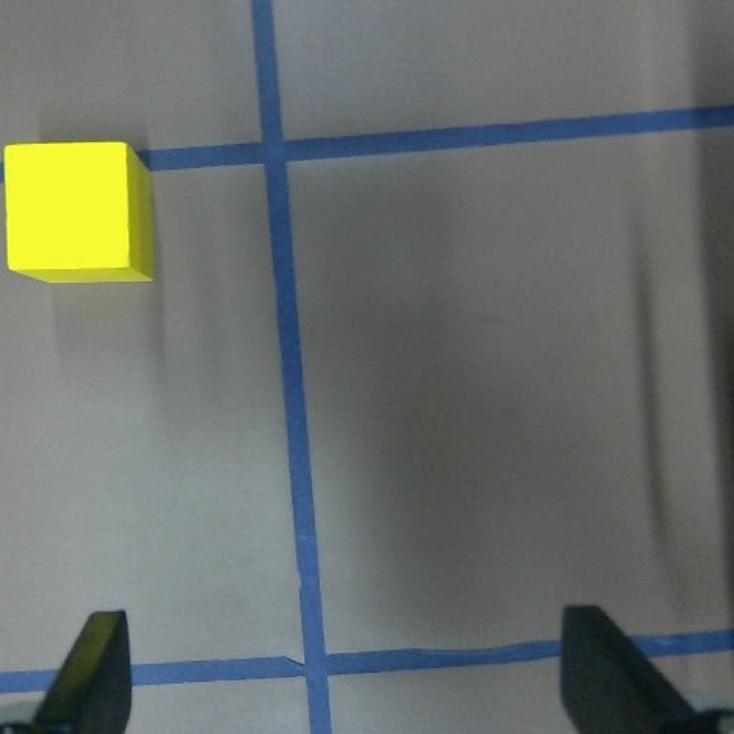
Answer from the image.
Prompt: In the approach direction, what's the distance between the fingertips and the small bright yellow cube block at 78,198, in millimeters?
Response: 138 mm along the approach axis.

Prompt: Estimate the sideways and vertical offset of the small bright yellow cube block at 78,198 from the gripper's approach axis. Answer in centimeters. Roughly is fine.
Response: Move the gripper 10 cm to the left and 11 cm up.

